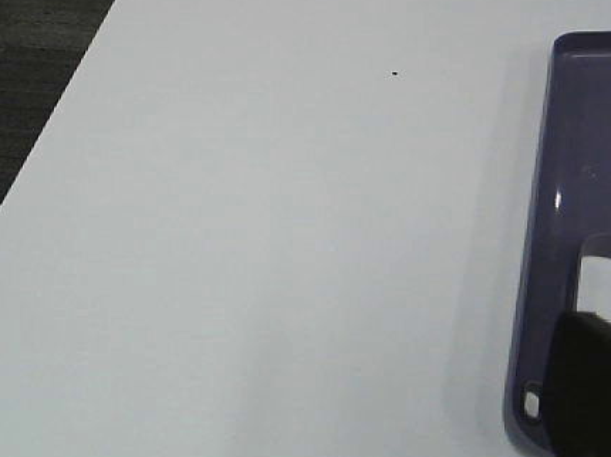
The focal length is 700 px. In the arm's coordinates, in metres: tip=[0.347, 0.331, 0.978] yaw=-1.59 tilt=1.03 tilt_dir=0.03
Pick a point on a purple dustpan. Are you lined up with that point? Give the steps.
Purple dustpan: at (610, 193)
Going straight down, the gripper lands: below the image
Offset right in the image ≈ 0.206 m
Offset up in the image ≈ 0.219 m
Image right, in the arm's axes = (cos(yaw), sin(yaw)) = (cos(-1.59), sin(-1.59)) = (-0.019, -1.000)
Image up, in the arm's axes = (-sin(yaw), cos(yaw)) = (1.000, -0.019)
Move = offset right × image right + offset up × image up = 0.206 × (-0.019, -1.000) + 0.219 × (1.000, -0.019) = (0.215, -0.210) m
Goal = tip + move = (0.347, 0.331) + (0.215, -0.210) = (0.562, 0.121) m
Distance to move = √(0.215² + (-0.210)²) = 0.301 m
Lined up (within 0.02 m)? 0.301 ≥ 0.02, so no
